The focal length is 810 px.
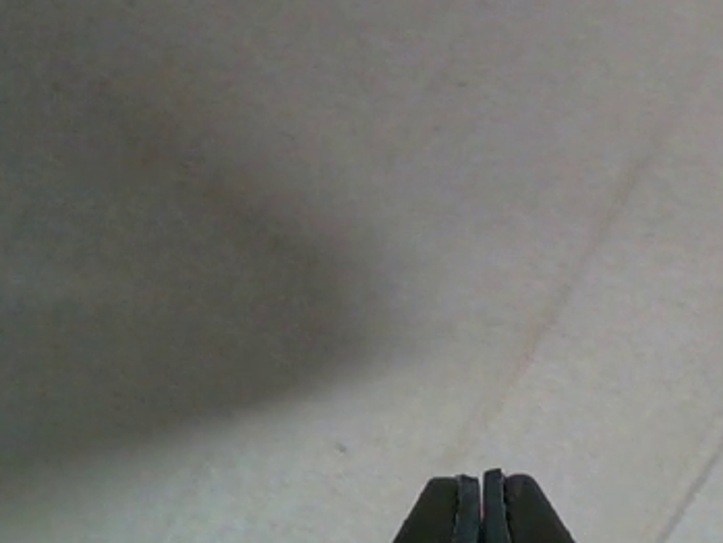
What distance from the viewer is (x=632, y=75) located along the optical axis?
117 mm

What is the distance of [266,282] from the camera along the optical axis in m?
0.11

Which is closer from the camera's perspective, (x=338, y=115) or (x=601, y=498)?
(x=338, y=115)

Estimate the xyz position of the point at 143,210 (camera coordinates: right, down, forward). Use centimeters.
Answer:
(-2.6, -0.8, 10.3)

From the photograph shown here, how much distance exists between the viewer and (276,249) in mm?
109

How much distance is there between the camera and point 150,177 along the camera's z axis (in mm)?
101

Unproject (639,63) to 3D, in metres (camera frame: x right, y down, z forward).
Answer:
(0.042, -0.031, 0.116)

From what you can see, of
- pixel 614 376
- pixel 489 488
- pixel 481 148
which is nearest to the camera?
pixel 489 488

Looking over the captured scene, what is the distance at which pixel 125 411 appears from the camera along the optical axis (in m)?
0.11

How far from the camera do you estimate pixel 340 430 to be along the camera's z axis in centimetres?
12.1

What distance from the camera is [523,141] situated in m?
0.12

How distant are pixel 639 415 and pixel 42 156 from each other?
10.1cm

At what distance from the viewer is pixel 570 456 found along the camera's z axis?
0.14 m

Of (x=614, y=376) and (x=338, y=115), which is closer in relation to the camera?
(x=338, y=115)

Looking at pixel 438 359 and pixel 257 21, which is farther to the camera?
pixel 438 359

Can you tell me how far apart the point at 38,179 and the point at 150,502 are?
0.05m

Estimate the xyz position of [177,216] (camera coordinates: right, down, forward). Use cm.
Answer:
(-2.2, -0.7, 10.4)

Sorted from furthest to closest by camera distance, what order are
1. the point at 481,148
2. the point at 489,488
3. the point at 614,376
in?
the point at 614,376 > the point at 481,148 > the point at 489,488

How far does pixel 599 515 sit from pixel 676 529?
20 millimetres

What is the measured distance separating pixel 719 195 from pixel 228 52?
0.270ft

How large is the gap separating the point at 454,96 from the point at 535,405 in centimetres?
5.2

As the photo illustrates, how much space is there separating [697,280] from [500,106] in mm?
50

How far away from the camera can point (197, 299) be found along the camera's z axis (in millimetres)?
108
